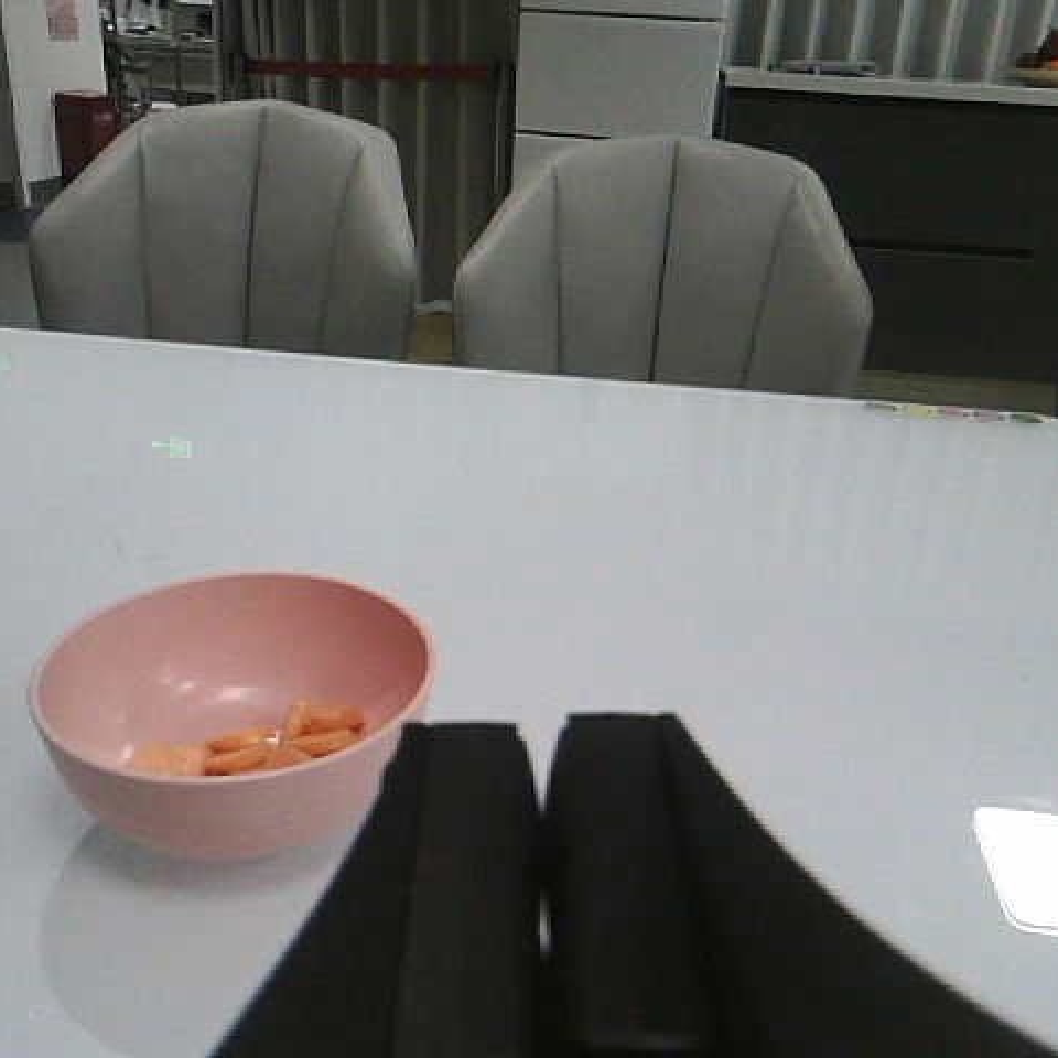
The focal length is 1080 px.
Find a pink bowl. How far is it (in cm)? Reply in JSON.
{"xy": [197, 660], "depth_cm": 42.6}
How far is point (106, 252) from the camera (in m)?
1.33
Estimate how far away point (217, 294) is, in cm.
139.8
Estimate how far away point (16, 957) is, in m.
0.33
